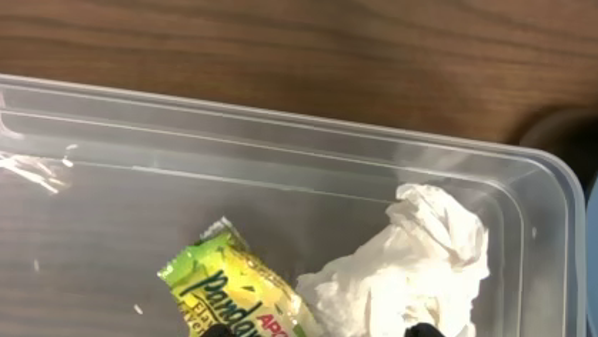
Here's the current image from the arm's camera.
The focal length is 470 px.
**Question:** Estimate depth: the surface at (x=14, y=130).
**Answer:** About 268 mm

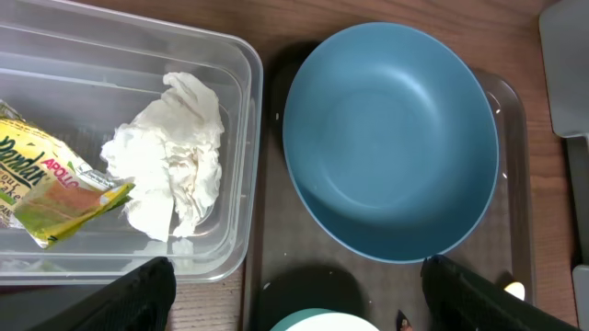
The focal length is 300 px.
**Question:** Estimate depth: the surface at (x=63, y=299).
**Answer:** About 215 mm

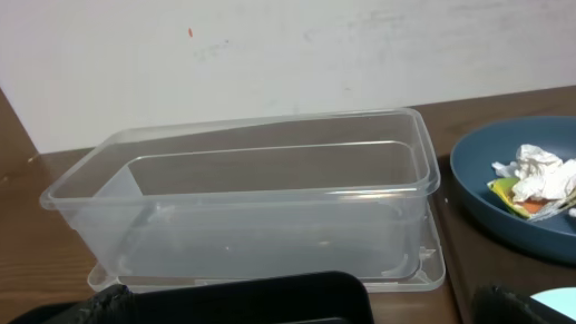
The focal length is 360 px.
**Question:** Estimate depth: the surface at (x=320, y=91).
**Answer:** About 597 mm

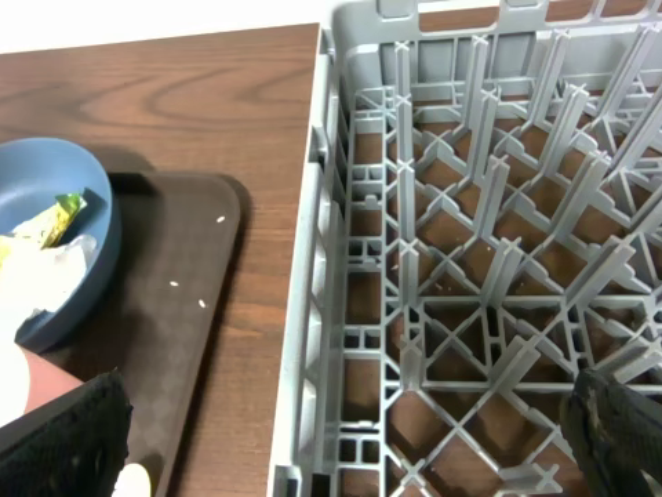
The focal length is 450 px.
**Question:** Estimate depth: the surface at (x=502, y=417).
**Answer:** About 268 mm

